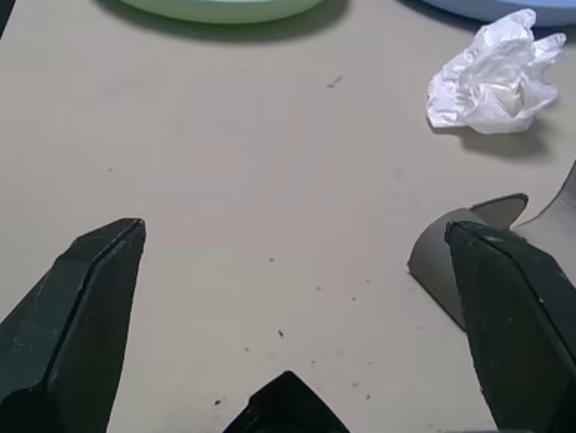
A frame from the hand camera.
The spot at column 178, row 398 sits 0.171 metres from the camera.
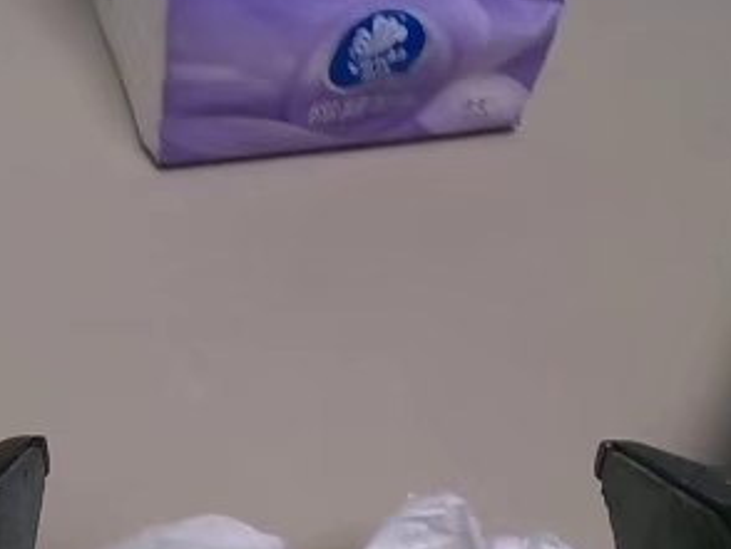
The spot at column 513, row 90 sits 0.307 metres from the camera.
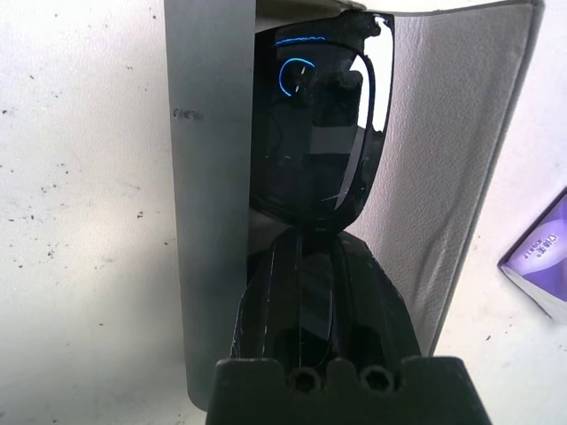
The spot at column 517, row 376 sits 0.282 metres from the camera.
